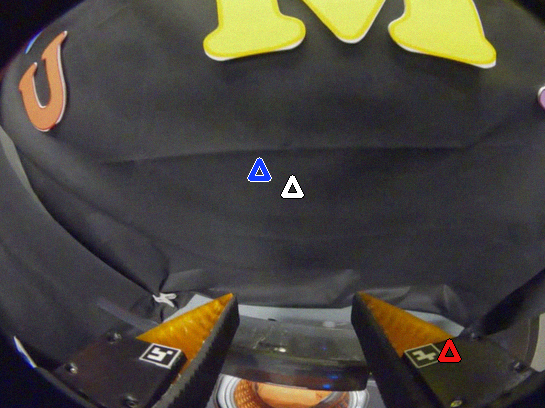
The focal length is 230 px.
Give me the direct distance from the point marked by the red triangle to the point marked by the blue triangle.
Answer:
Best guess: 39.1 centimetres.
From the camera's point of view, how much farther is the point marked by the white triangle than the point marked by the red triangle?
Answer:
Just about 37.3 centimetres.
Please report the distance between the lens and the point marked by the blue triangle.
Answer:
40.3 centimetres.
